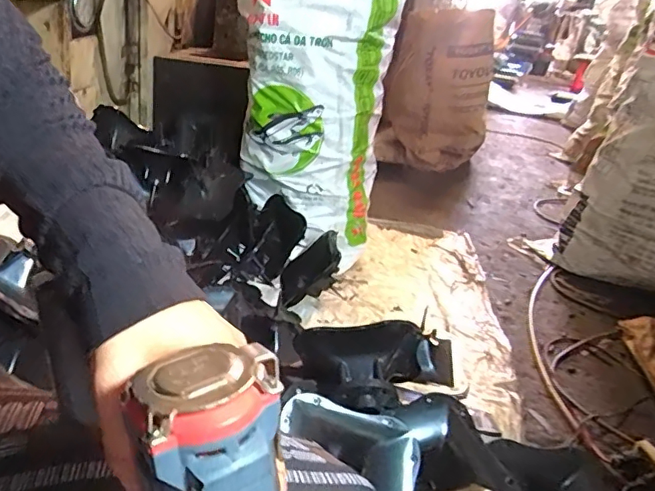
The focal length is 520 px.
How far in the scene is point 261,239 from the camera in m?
1.299

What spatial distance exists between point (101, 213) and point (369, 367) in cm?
60.0

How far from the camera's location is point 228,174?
4.126ft

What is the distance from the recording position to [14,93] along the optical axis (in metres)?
0.299

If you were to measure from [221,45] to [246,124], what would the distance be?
0.791 m

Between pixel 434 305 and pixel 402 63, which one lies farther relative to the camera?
pixel 402 63

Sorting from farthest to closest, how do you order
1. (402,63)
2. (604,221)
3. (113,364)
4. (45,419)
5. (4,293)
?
(402,63)
(604,221)
(4,293)
(45,419)
(113,364)

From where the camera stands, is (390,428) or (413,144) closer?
(390,428)

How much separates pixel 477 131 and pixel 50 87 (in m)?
2.033

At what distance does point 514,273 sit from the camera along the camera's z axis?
1563 millimetres

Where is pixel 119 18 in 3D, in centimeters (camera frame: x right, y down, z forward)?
(-62.7, -68.7, 144.8)

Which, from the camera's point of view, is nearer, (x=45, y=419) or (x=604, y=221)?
(x=45, y=419)

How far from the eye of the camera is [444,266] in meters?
1.519

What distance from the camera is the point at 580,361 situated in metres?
1.237

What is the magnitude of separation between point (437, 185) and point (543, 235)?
51.9 centimetres

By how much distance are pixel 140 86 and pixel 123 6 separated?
24.5cm

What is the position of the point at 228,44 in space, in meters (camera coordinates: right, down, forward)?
(-0.383, -0.784, 1.931)

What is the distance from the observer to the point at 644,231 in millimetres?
1453

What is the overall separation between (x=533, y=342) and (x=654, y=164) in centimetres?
54.7

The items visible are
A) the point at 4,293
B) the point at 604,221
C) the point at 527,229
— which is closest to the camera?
the point at 4,293

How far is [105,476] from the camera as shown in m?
0.360

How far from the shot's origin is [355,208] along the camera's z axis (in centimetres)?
141.7

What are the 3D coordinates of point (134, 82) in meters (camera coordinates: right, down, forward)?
(-0.607, -0.514, 1.539)
